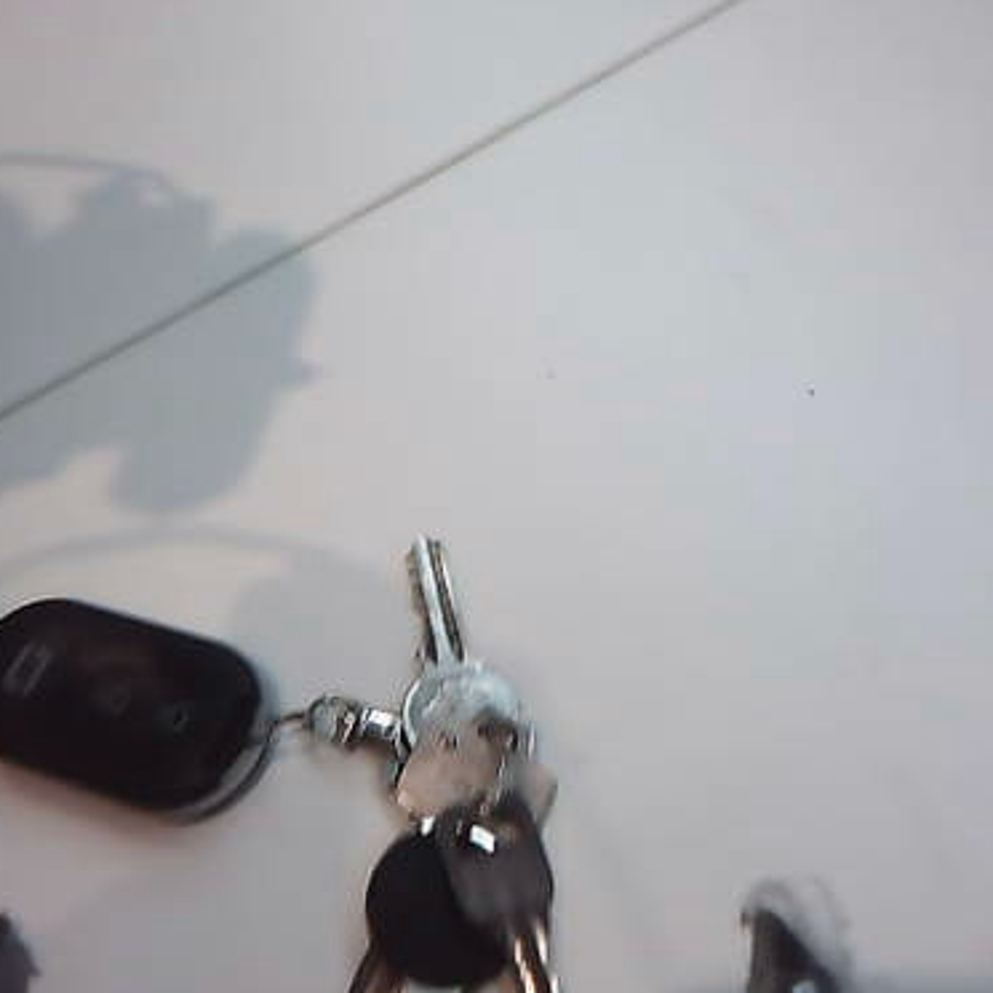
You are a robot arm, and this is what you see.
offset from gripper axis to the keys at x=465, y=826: left 0.001 m, then down 0.086 m
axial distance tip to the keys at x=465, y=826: 0.087 m
